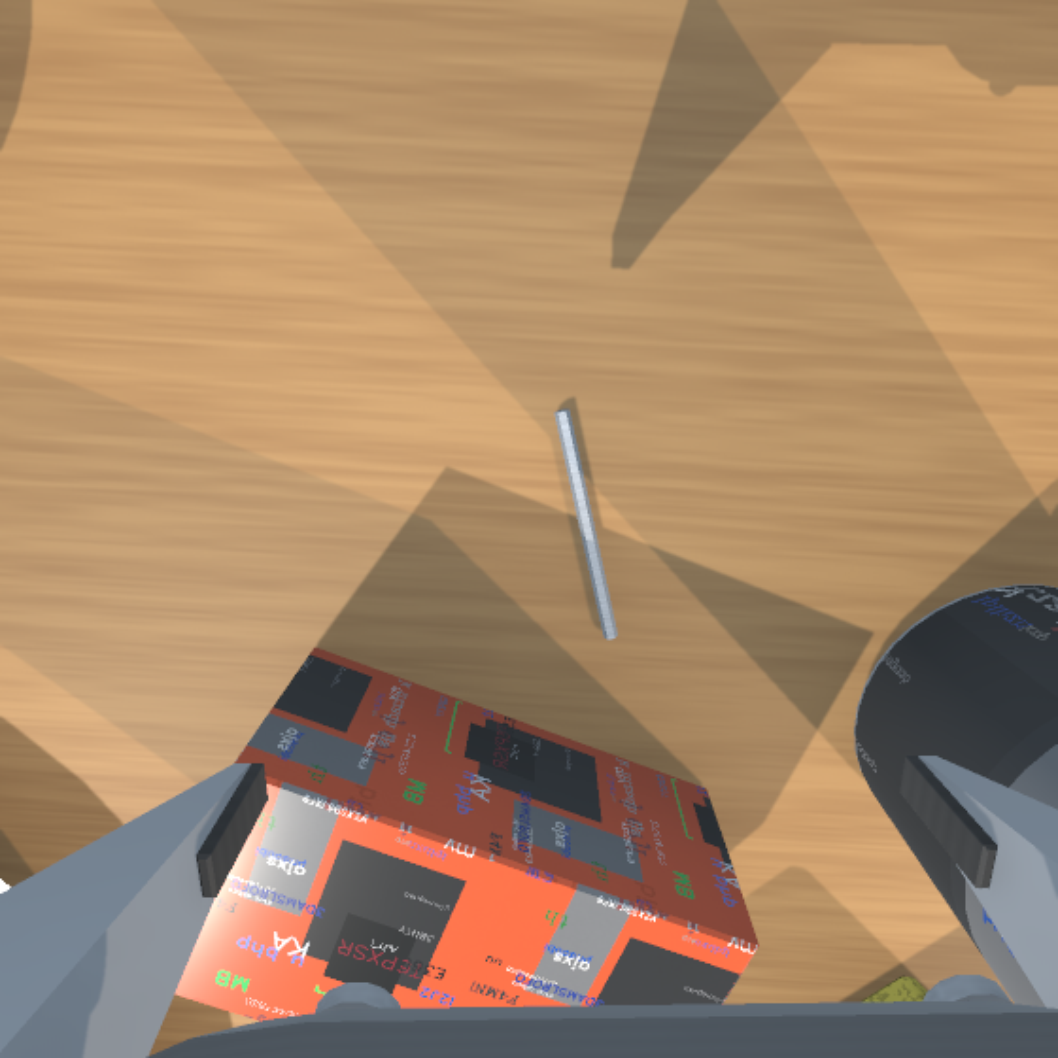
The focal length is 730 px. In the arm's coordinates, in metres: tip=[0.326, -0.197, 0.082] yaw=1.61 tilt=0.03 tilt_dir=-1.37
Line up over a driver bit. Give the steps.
Driver bit: at (586, 522)
Where the gripper would land: (569, 581)
Error right in the picture ≈ 0.004 m
Error up in the picture ≈ 0.015 m
Picture right, in the arm's axes = (cos(yaw), sin(yaw)) = (cos(1.61), sin(1.61)) = (-0.039, 0.999)
Picture up, in the arm's axes = (-sin(yaw), cos(yaw)) = (-0.999, -0.039)
Move = error right × picture right + error up × picture up = 0.004 × (-0.039, 0.999) + 0.015 × (-0.999, -0.039) = (-0.015, 0.003) m
New position = tip + move = (0.326, -0.197) + (-0.015, 0.003) = (0.311, -0.194) m
Length of the move = √((-0.015)² + 0.003²) = 0.015 m
Lined up before the move (within 0.02 m)? 0.015 < 0.02, so yes
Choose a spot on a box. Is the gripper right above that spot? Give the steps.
Box: at (461, 864)
Where the gripper would land: (569, 581)
Error right in the picture ≈ -0.020 m
Error up in the picture ≈ -0.035 m
Picture right, in the arm's axes = (cos(yaw), sin(yaw)) = (cos(1.61), sin(1.61)) = (-0.039, 0.999)
Picture up, in the arm's axes = (-sin(yaw), cos(yaw)) = (-0.999, -0.039)
Move = error right × picture right + error up × picture up = -0.020 × (-0.039, 0.999) + (-0.035) × (-0.999, -0.039) = (0.036, -0.019) m
New position = tip + move = (0.326, -0.197) + (0.036, -0.019) = (0.362, -0.216) m
Length of the move = √(0.036² + (-0.019)²) = 0.041 m
Lined up (within 0.02 m)? 0.041 ≥ 0.02, so no
